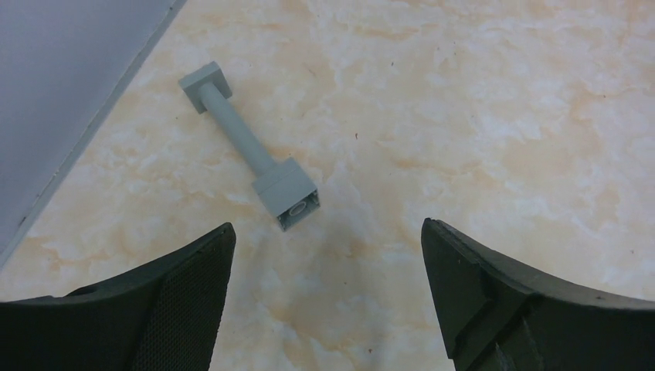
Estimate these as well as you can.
What distance is pixel (124, 141) from the camera at? -> Pixel (124, 141) is at a depth of 26.3 centimetres.
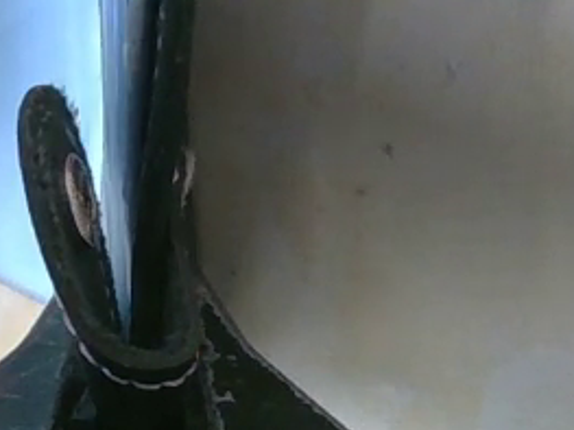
What distance is pixel (304, 293) from the camera at? -> Pixel (304, 293) is at a depth of 17.5 centimetres.
